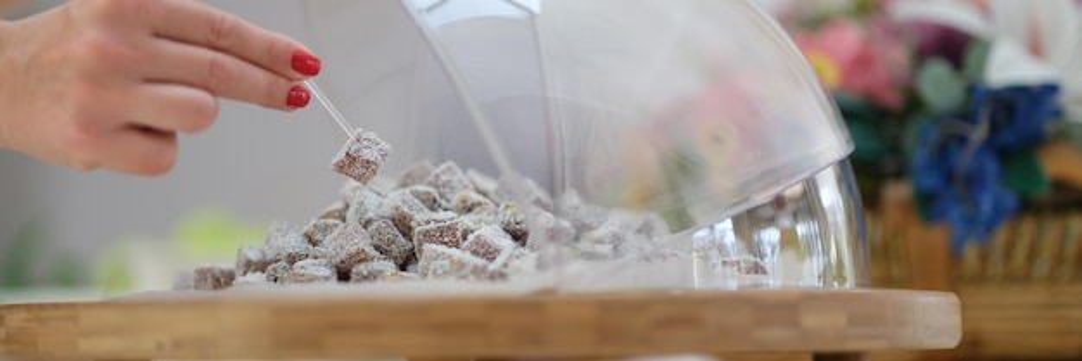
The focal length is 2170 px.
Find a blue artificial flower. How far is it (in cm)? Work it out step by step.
Position in the image: (979, 158)
Endpoints: (937, 220), (1025, 87)
Size in the image = √((1025 - 937)² + (220 - 87)²) = 159 px
Real size ≈ 11.1 cm
Distance from the camera = focal length × real size / size in the image = 2170 × 11.1 / 159 = 151.5 cm
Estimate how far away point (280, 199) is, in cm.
117.3
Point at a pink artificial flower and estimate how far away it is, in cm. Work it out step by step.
Position in the image: (859, 59)
Endpoints: (795, 31), (906, 83)
Size in the image = √((906 - 795)² + (83 - 31)²) = 123 px
Real size ≈ 8.9 cm
Distance from the camera = focal length × real size / size in the image = 2170 × 8.9 / 123 = 157.0 cm
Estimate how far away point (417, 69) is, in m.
1.158
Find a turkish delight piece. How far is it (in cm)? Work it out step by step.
Position in the image: (451, 265)
Endpoints: (420, 258), (491, 273)
Size in the image = √((491 - 420)² + (273 - 258)²) = 73 px
Real size ≈ 3.2 cm
Distance from the camera = focal length × real size / size in the image = 2170 × 3.2 / 73 = 95.1 cm
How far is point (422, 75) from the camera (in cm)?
115.7
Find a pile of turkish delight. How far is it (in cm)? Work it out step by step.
Position in the image: (434, 230)
Endpoints: (178, 278), (659, 216)
Size in the image = √((659 - 178)² + (278 - 216)²) = 485 px
Real size ≈ 22.8 cm
Distance from the camera = focal length × real size / size in the image = 2170 × 22.8 / 485 = 102.0 cm
